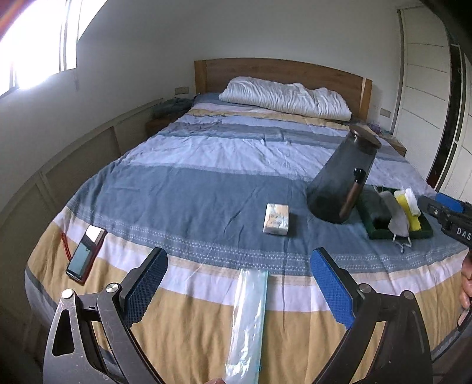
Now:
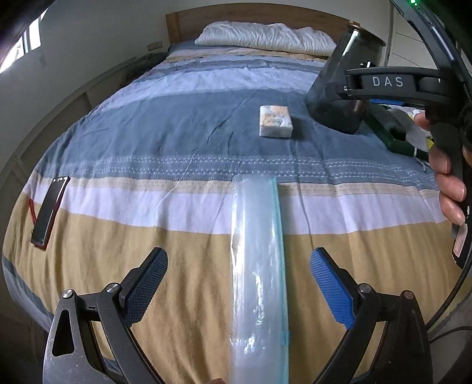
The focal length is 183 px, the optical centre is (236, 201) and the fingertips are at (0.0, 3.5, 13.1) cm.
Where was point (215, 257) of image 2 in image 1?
[222, 318]
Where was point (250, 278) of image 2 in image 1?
[242, 333]
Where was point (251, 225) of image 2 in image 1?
[247, 303]
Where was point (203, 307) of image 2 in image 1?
[212, 346]
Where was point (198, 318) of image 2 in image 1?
[208, 352]
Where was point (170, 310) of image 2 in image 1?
[192, 346]
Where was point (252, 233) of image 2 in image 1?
[246, 307]
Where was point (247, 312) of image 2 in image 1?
[237, 351]
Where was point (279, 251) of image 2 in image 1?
[261, 321]
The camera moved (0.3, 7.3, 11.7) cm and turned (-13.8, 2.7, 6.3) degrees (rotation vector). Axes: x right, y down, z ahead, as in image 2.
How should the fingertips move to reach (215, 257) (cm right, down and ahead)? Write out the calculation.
Match in image 1: (222, 318)
Lens distortion: large, but it mostly cancels out here
With the camera's turn undone = (222, 318) rotated by (13.8, -2.7, -6.3) degrees = (225, 265)
Disparity in x = 225 - 215 = 10 px
Pixels from centre = 225 - 236 = -11 px
Depth = (focal length * move right - pixels from centre * move ahead) / disparity = (183 * 0.3 - (-11) * 11.7) / 10 = (54.9 - (-128.7)) / 10 = 183.6 / 10 = 18.4 cm
Right of the camera ~ -2.2 cm
Down from the camera ~ 5.8 cm
From the fingertips = (right, down, depth) - fingertips = (-2.2, 5.8, 18.4) - (0.0, 3.5, 13.1) = (-2.2, 2.3, 5.3) cm
Between the fingers? no
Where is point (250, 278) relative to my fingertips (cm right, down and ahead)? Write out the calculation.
Match in image 1: (242, 333)
Lens distortion: too large to triangulate
Depth ~ 15.3 cm
Right of the camera ~ 1.3 cm
Down from the camera ~ 6.9 cm
From the fingertips = (right, down, depth) - fingertips = (1.3, 6.9, 15.3) - (0.0, 3.5, 13.1) = (1.3, 3.4, 2.2) cm
Between the fingers? no
